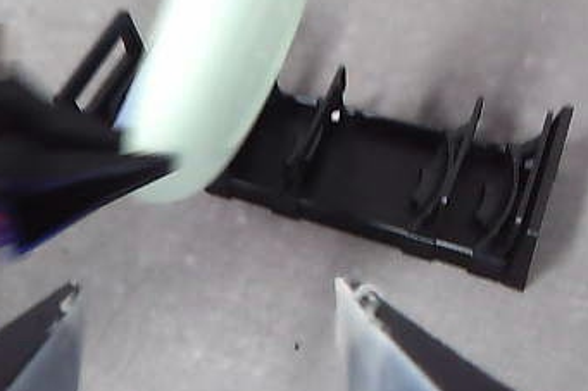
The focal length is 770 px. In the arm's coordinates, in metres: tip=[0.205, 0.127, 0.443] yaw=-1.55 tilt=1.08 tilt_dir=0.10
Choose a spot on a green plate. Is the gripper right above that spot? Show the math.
Green plate: at (228, 24)
Where the gripper would land: below the image
Offset right in the image ≈ -0.016 m
Offset up in the image ≈ 0.241 m
Image right, in the arm's axes = (cos(yaw), sin(yaw)) = (cos(-1.55), sin(-1.55)) = (0.021, -1.000)
Image up, in the arm's axes = (-sin(yaw), cos(yaw)) = (1.000, 0.021)
Move = offset right × image right + offset up × image up = -0.016 × (0.021, -1.000) + 0.241 × (1.000, 0.021) = (0.241, 0.021) m
Target = tip + move = (0.205, 0.127) + (0.241, 0.021) = (0.446, 0.148) m
Distance to move = √(0.241² + 0.021²) = 0.242 m
Lined up (within 0.02 m)? 0.242 ≥ 0.02, so no
